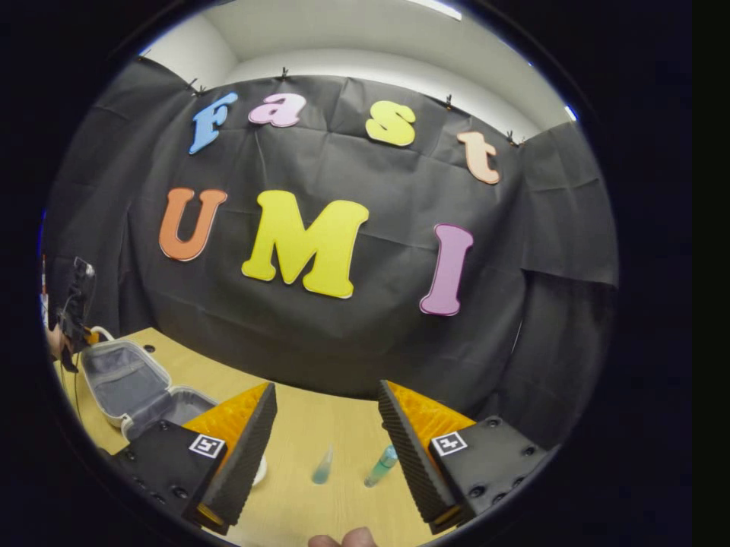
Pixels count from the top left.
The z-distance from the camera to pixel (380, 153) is 71.3cm.
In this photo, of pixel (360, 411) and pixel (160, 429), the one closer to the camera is pixel (160, 429).
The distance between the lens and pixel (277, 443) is 42.0cm.
